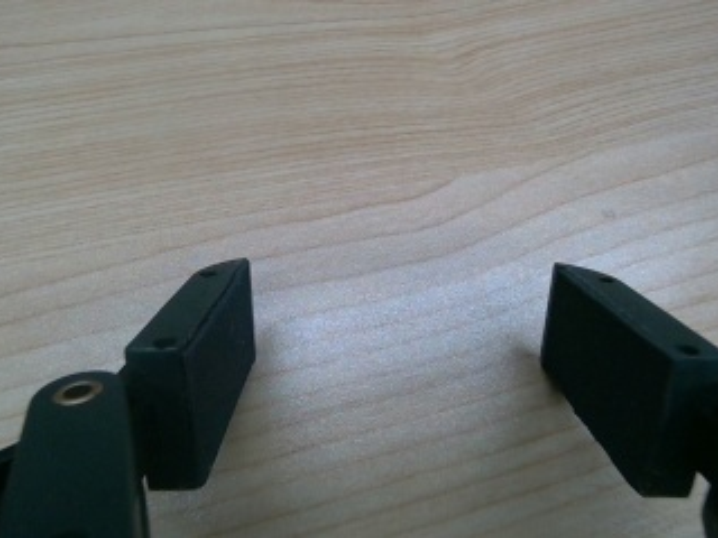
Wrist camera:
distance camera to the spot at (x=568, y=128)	144 millimeters
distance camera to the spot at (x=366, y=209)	129 millimeters
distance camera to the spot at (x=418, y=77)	154 millimeters
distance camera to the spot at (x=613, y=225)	128 millimeters
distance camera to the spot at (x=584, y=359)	82 millimeters
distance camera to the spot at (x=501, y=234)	126 millimeters
